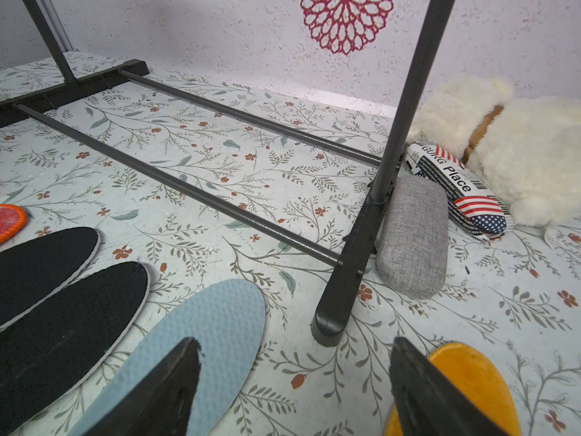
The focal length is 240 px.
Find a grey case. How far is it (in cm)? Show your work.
Pixel: (411, 250)
Edge pixels: (382, 231), (447, 242)
Apparent span = sqrt((447 - 382)^2 + (242 - 231)^2) = 66 px
True span ≈ 6.3 cm
Depth = focal length * true span / apparent span = 240 * 6.3 / 66 = 22.9 cm
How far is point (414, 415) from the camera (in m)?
0.078
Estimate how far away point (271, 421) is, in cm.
16.8
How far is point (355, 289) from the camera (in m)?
0.210
